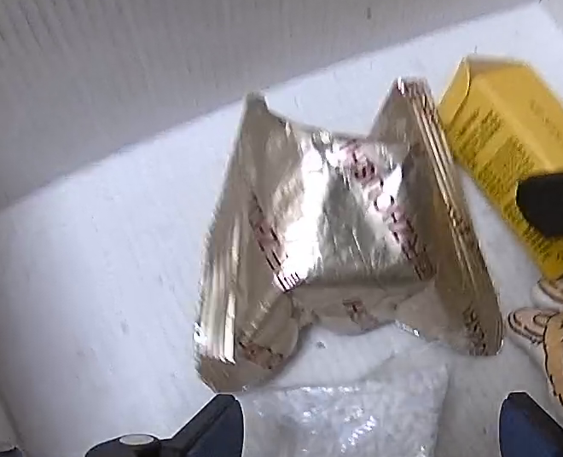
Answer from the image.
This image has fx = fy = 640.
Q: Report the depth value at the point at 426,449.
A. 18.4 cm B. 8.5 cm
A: A
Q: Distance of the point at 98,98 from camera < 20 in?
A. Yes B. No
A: A
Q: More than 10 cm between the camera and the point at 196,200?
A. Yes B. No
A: A
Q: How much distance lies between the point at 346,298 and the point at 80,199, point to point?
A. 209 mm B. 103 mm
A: B
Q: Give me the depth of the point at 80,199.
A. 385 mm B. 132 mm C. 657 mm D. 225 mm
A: D
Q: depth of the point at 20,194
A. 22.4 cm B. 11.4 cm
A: A
